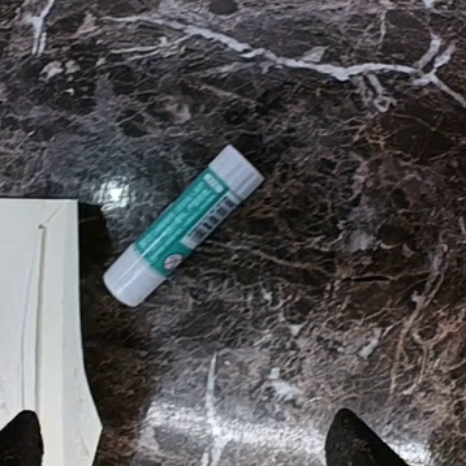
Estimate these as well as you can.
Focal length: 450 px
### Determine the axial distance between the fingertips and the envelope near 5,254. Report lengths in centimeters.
15 centimeters from the fingertips.

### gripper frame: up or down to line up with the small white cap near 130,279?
Move the gripper down.

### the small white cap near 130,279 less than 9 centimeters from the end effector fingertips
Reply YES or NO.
NO

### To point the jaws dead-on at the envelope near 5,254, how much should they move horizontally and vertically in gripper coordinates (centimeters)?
Move the gripper 11 centimeters left and 5 centimeters down.

